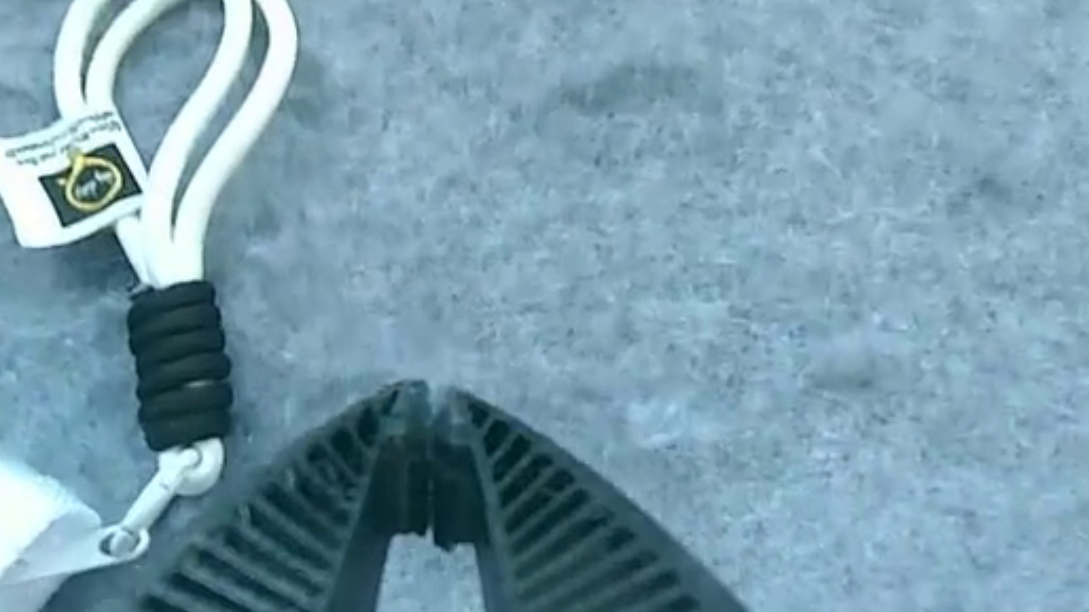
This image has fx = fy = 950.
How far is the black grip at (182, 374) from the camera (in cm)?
17.7
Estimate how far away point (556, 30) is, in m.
0.22
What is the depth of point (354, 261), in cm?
19.7
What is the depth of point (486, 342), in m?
0.19
